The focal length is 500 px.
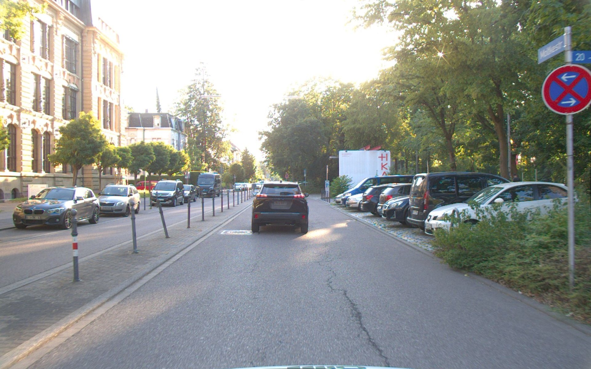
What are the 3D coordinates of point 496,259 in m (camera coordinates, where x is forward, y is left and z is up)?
(8.38, -3.31, -1.25)

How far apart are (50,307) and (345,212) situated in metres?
21.4

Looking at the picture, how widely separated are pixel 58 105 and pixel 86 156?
12.7 metres

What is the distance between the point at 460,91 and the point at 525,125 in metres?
22.7

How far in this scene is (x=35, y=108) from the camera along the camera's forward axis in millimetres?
42261

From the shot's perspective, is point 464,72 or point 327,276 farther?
point 464,72

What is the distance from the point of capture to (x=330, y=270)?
891 centimetres

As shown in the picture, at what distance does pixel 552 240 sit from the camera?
7403 mm

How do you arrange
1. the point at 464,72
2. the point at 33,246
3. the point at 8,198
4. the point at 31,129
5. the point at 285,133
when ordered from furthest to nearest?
the point at 285,133 > the point at 31,129 > the point at 8,198 > the point at 464,72 > the point at 33,246

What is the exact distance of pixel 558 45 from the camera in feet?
21.5

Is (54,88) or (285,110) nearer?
(54,88)

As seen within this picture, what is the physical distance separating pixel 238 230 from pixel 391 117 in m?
36.3

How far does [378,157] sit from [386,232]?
23.7m

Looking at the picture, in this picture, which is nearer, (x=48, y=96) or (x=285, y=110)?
(x=48, y=96)

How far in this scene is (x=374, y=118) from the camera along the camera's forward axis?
48657mm

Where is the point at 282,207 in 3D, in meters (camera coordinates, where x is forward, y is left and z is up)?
(14.33, 0.53, -0.70)

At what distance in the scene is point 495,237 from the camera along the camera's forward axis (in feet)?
27.9

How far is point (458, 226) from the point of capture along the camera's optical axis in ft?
31.9

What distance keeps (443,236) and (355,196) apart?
18078mm

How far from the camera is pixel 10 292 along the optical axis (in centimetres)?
700

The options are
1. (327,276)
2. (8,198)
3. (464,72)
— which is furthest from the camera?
(8,198)

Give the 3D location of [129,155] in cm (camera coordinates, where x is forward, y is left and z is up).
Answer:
(4594, 1584, 227)

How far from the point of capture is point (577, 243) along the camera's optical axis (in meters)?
7.01
